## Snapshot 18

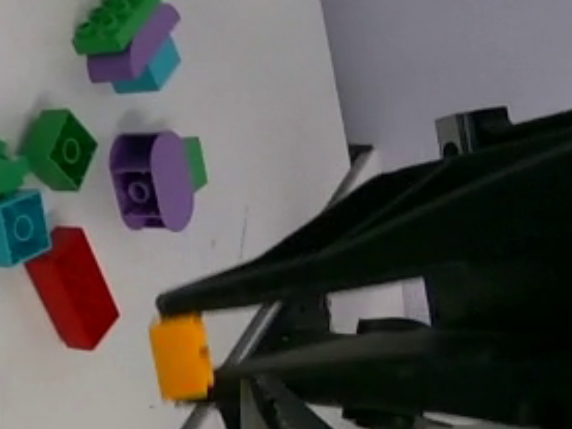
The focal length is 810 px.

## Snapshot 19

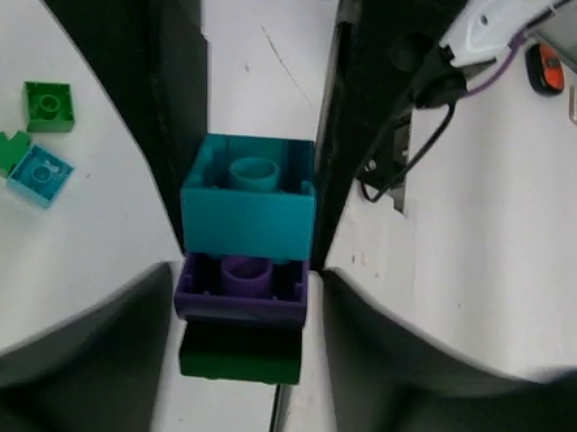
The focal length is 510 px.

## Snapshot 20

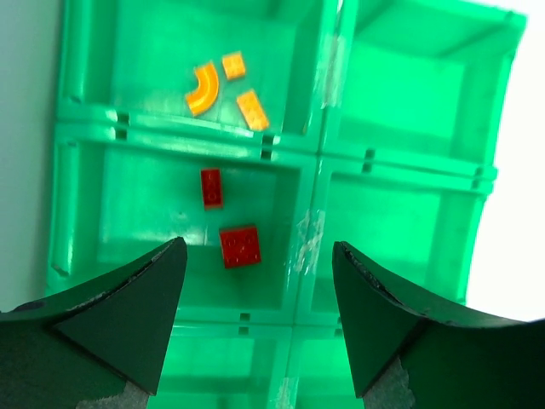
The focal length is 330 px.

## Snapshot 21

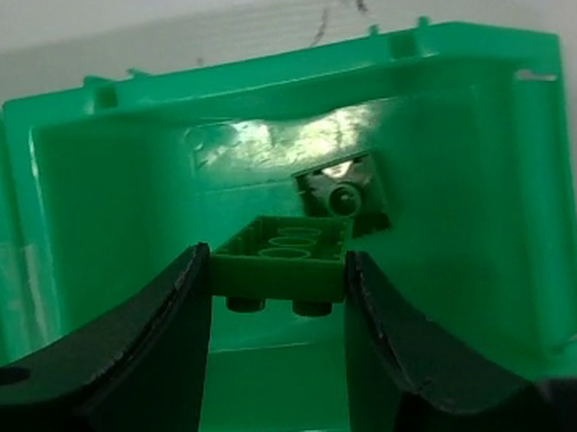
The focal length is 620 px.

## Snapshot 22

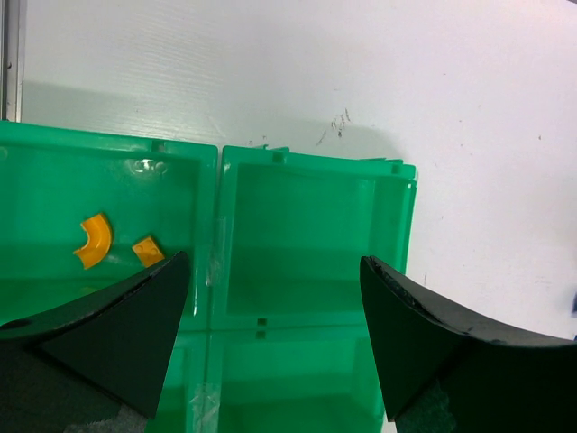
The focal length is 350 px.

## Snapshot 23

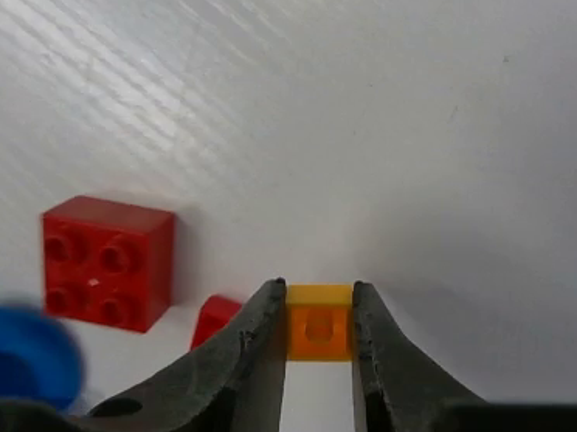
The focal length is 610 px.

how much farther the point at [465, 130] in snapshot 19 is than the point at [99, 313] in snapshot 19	57.7 centimeters
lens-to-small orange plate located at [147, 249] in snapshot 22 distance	27.7 centimeters
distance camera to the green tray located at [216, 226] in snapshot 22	22.1 centimeters
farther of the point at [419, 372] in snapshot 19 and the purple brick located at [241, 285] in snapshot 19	the purple brick located at [241, 285] in snapshot 19
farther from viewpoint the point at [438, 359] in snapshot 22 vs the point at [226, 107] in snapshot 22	the point at [226, 107] in snapshot 22
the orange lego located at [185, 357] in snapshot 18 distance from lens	16.8 centimeters
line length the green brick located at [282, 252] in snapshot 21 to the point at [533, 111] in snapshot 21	10.8 centimeters
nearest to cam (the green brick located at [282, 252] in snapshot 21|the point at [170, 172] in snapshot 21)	the green brick located at [282, 252] in snapshot 21
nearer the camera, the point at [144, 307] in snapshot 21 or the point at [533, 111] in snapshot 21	the point at [144, 307] in snapshot 21
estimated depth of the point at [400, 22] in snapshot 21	24.6 centimeters
